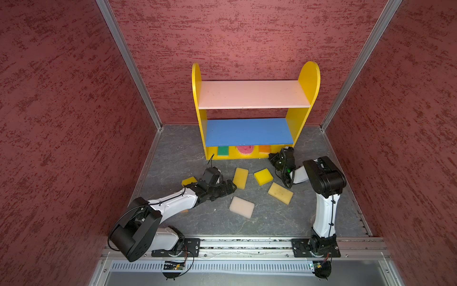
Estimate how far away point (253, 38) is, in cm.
82.4
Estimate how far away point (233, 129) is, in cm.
101.6
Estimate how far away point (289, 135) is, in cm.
100.8
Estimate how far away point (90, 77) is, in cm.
67.6
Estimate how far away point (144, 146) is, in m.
1.093
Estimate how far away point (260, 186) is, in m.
0.942
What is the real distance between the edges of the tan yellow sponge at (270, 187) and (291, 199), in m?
0.123
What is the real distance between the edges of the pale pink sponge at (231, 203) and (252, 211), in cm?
11.5
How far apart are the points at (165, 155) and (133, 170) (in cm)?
18.7
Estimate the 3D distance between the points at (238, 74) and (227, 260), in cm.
91.3
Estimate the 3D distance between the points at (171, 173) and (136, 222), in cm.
52.4
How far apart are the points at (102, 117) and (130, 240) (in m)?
0.560
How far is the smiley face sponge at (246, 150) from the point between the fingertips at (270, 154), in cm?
15.0
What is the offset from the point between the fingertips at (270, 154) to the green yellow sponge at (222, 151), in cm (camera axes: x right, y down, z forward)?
-29.2, -1.6, -0.3
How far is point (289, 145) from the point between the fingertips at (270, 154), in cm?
13.3
